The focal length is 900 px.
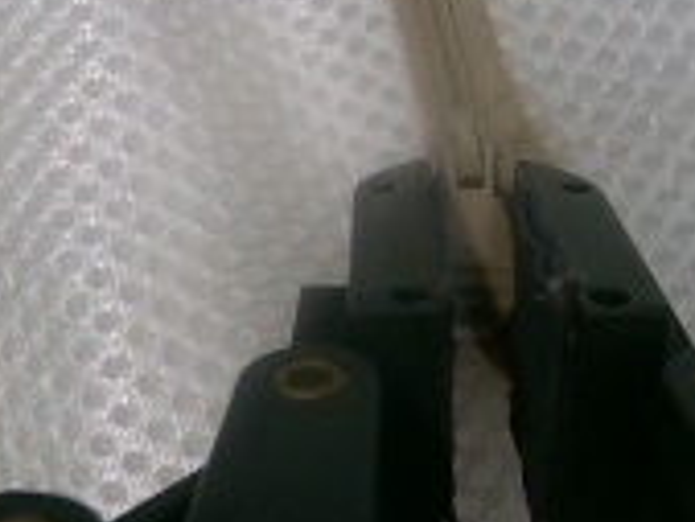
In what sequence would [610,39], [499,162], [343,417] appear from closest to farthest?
[343,417] < [499,162] < [610,39]

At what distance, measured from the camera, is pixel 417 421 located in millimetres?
77

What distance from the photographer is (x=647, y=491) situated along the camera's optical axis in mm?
76

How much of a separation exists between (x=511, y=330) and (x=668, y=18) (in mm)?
58

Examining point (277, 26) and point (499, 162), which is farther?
point (277, 26)

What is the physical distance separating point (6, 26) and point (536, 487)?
9.4 cm

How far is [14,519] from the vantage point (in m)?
0.062

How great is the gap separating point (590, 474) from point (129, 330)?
0.062 m

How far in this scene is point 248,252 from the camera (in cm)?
11.1

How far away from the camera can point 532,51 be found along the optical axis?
0.372ft

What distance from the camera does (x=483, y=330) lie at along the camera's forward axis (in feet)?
0.314

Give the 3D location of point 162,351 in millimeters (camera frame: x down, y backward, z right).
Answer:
(11, -115, -23)

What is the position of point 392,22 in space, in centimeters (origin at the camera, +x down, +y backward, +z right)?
(-3.0, -11.1, 0.6)

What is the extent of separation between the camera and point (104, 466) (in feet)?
0.348

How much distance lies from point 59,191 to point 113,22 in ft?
0.082

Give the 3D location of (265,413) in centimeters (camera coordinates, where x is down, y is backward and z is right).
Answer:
(1.1, -6.8, -0.6)

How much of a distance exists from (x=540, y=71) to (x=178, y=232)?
0.168ft

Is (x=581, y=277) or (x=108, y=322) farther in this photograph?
(x=108, y=322)

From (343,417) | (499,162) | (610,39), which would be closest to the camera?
(343,417)

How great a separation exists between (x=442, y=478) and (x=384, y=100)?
0.049 m

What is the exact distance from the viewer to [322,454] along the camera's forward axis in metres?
0.063

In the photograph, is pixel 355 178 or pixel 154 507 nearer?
pixel 154 507

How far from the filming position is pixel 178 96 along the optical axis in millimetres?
123
